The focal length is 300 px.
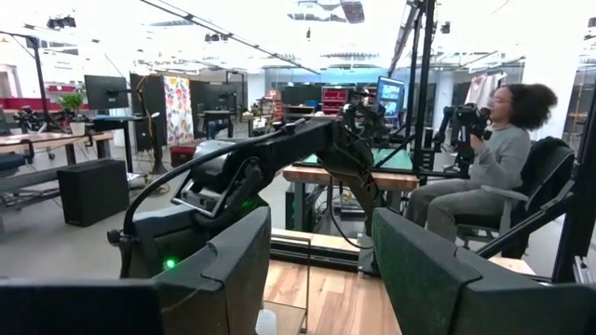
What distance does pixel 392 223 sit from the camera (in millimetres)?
90

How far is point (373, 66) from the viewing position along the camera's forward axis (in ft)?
16.838

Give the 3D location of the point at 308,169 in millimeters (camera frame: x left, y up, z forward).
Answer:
(-54, 0, 1837)

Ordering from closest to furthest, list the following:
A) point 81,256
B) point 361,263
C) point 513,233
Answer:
point 513,233
point 361,263
point 81,256

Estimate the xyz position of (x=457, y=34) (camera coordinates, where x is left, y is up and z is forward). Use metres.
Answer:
(-2.457, 2.102, 4.644)

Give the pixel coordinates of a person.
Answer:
(493,159)

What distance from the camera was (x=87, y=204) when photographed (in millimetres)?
2893

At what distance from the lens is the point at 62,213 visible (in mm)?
3225

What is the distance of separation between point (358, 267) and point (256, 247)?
0.691m

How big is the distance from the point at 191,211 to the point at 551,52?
4751mm

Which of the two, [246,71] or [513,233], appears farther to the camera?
[246,71]

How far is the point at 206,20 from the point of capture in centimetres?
510.9

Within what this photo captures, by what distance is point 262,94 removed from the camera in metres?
5.602

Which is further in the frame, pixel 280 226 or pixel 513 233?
pixel 280 226

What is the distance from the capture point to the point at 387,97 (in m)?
2.962

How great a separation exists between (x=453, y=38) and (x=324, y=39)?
2040 millimetres

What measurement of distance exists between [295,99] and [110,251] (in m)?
3.804

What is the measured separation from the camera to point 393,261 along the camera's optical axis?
88 millimetres
